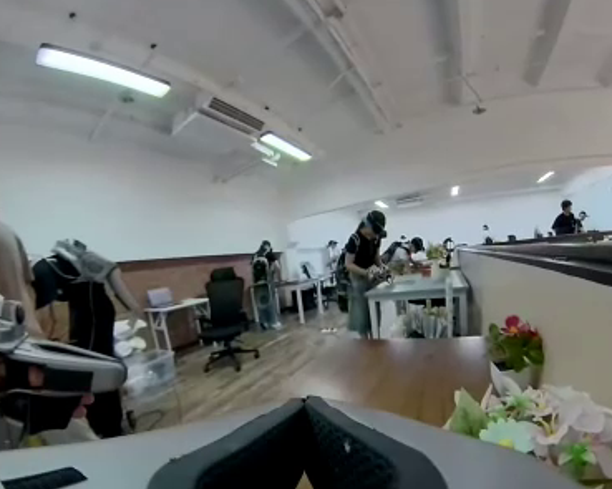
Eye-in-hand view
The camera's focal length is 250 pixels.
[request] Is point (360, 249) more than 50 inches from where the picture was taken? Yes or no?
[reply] Yes
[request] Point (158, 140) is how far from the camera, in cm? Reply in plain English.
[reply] In this image, the depth of point (158, 140) is roughly 330.7 centimetres.
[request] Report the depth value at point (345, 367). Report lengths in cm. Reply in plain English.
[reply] From the viewpoint of this photo, point (345, 367) is 66.6 centimetres away.
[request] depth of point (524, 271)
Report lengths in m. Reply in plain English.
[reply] Relative to the camera, point (524, 271) sits at a depth of 0.450 metres.
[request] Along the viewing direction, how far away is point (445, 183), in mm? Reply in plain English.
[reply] From where the picture was taken, point (445, 183) is about 4009 millimetres away.
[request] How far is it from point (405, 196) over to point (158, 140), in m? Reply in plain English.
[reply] Measured in 3D, the distance from point (405, 196) to point (158, 140) is 4.269 metres.
